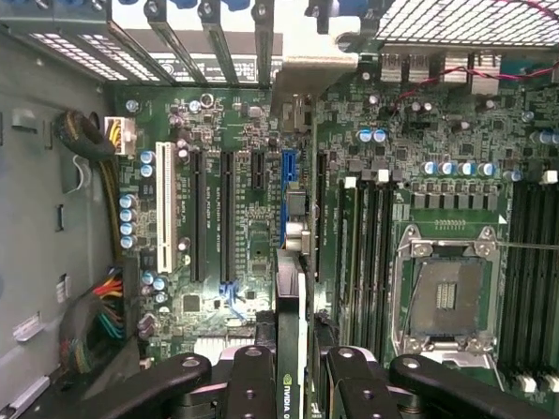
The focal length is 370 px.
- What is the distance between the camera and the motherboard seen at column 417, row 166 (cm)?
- The camera is 25.5 cm from the motherboard seen at column 417, row 166.
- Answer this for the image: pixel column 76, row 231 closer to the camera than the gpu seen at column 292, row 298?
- no
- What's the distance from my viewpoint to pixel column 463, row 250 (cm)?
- 26.1 cm, roughly.
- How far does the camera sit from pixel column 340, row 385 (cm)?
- It's 8.8 cm away.
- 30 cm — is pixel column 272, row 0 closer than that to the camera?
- yes
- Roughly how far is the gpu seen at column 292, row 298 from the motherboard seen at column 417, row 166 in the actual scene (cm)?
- approx 16.4 cm
